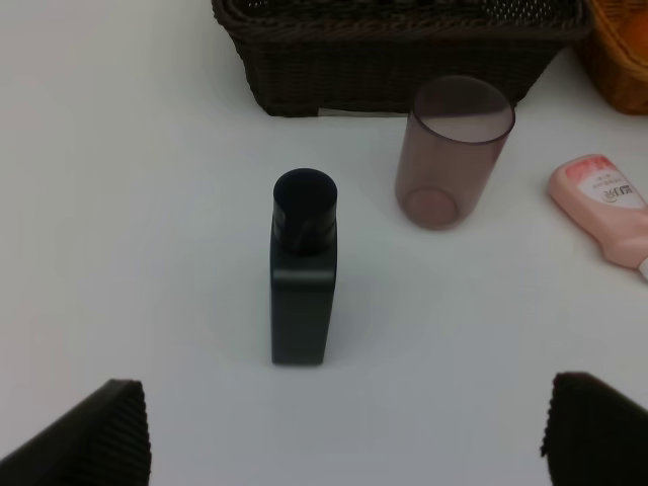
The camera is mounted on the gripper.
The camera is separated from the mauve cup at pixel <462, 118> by 42 centimeters.
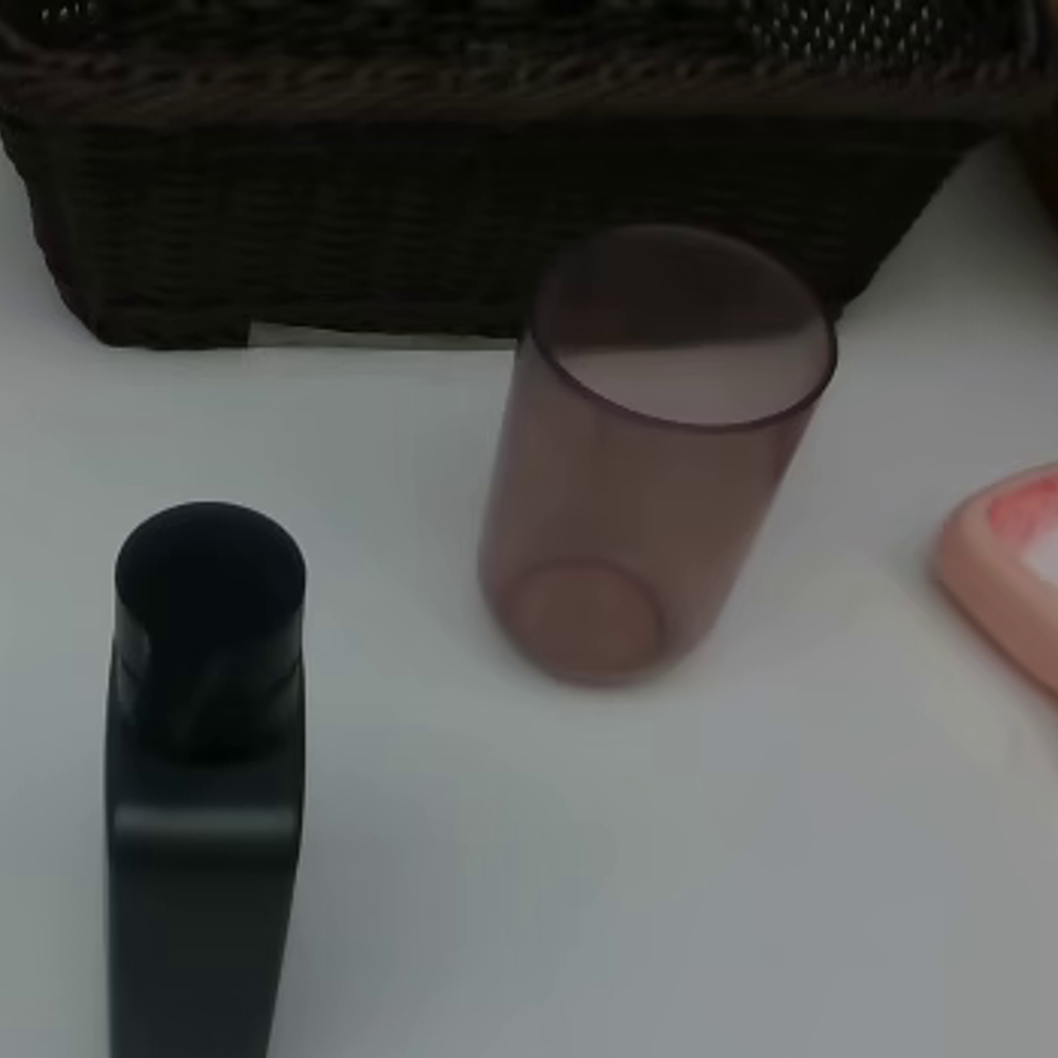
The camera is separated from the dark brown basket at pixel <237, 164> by 47 centimeters.
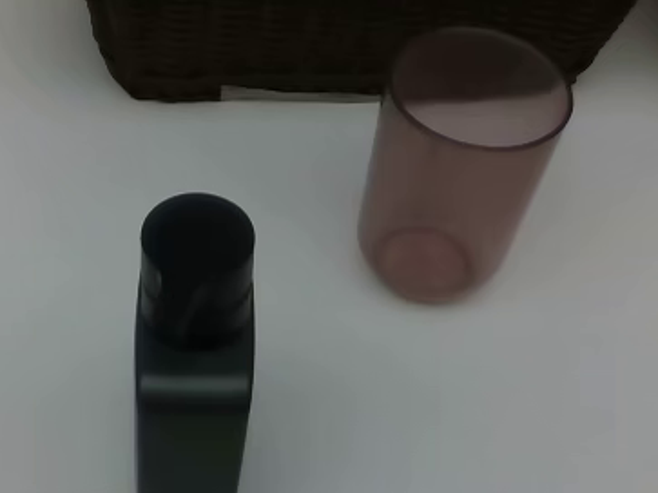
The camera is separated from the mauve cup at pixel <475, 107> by 42 centimeters.
